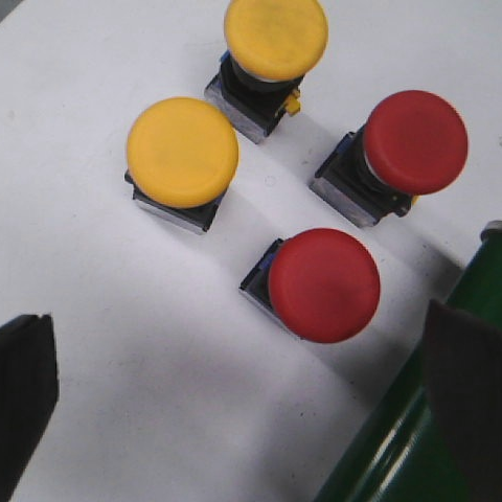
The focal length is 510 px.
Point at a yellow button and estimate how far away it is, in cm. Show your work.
Location: (181, 141)
Edge pixels: (127, 152), (237, 152)
Size in the image = 237 − 127 = 110 px
True size ≈ 3.7 cm
Distance from the camera = focal length × true size ÷ size in the image = 510 × 3.7 ÷ 110 = 17.2 cm
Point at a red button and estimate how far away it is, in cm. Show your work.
Location: (323, 274)
Edge pixels: (324, 229), (324, 342)
Size in the image = 342 − 229 = 113 px
True size ≈ 3.8 cm
Distance from the camera = focal length × true size ÷ size in the image = 510 × 3.8 ÷ 113 = 17.2 cm
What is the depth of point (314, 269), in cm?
17.2
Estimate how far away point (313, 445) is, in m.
0.235
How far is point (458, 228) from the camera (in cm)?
26.0
